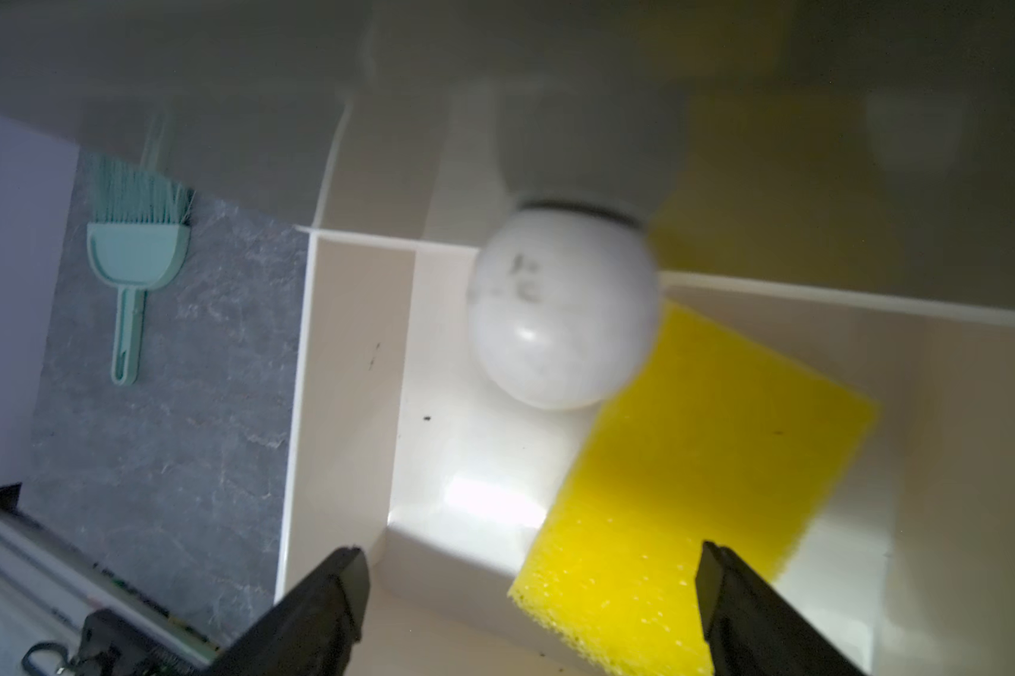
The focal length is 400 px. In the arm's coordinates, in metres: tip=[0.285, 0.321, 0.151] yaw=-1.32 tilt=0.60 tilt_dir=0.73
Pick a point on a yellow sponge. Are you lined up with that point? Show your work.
Yellow sponge: at (696, 493)
Going straight down, the gripper lands at: (566, 515)
Error right in the picture ≈ 0.042 m
Error up in the picture ≈ 0.010 m
Picture right, in the arm's axes = (cos(yaw), sin(yaw)) = (cos(-1.32), sin(-1.32)) = (0.248, -0.969)
Picture up, in the arm's axes = (-sin(yaw), cos(yaw)) = (0.969, 0.248)
Move = error right * picture right + error up * picture up = 0.042 * (0.248, -0.969) + 0.010 * (0.969, 0.248) = (0.020, -0.038) m
New position = tip + move = (0.285, 0.321) + (0.020, -0.038) = (0.305, 0.283) m
Distance to move = sqrt(0.020^2 + (-0.038)^2) = 0.043 m
Lined up (within 0.02 m)? 0.043 >= 0.02, so no
